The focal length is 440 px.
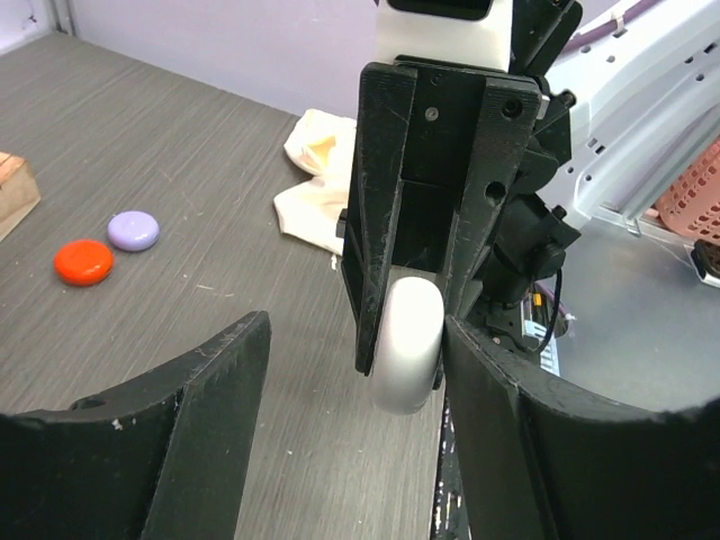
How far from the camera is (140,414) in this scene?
0.064 meters

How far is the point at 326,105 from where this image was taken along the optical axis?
736 millimetres

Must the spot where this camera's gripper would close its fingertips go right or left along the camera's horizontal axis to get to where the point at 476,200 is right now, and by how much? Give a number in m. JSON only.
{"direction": "right", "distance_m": 0.048}

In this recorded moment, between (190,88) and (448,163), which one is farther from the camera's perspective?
(190,88)

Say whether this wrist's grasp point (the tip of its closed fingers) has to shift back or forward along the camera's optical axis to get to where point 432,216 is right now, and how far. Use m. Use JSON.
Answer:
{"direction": "forward", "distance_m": 0.062}

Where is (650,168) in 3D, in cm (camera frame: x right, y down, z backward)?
(46.4, -16.5, -69.7)

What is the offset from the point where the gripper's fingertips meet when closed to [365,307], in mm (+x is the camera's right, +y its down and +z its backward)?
(4, -3, -24)

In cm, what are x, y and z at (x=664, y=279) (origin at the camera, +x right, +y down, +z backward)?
(46.1, 1.2, -66.2)

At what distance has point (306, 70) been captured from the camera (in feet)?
2.306

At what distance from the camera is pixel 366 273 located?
17.6 centimetres

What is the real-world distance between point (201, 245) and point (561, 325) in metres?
0.438

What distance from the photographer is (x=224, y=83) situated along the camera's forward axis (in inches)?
29.49

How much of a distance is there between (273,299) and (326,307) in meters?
0.057

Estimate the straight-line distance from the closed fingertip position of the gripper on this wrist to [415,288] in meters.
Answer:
0.024

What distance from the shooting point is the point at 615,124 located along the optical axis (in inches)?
15.05

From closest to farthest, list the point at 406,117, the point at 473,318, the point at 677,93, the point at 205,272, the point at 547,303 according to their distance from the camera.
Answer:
the point at 406,117, the point at 677,93, the point at 205,272, the point at 473,318, the point at 547,303

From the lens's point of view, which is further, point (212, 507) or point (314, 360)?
point (314, 360)

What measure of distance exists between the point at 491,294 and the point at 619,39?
0.940ft

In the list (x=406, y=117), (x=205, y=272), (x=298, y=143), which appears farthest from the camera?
(x=298, y=143)

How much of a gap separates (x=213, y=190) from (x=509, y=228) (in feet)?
1.166

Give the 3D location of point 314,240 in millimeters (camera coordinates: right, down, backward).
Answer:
(-54, -37, -526)

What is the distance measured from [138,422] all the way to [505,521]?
0.071 metres

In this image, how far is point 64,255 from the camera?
0.412 metres

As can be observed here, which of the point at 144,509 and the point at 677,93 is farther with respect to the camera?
the point at 677,93

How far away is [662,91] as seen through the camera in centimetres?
36.3

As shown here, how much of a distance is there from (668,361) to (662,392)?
5.8cm

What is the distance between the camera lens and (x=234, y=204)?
1.784 ft
